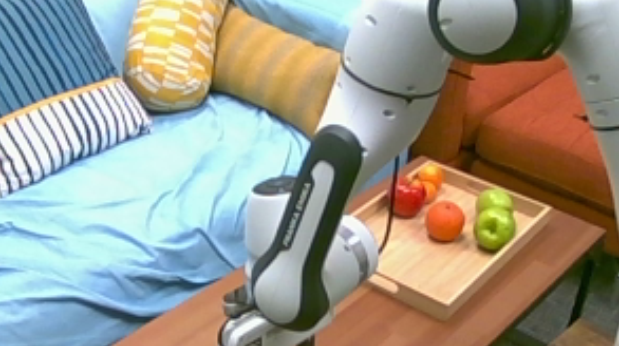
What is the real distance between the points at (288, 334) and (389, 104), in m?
0.405
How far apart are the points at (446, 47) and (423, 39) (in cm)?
2.9
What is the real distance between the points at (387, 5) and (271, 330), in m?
0.475
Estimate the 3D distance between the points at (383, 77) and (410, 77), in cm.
2.8
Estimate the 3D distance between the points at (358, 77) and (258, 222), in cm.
24.9
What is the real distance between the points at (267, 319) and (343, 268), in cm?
17.7
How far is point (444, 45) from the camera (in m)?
0.845
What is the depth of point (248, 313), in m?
1.096
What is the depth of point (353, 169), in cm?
87.6
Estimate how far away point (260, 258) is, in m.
1.062
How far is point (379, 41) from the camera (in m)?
0.843
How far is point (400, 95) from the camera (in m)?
0.862
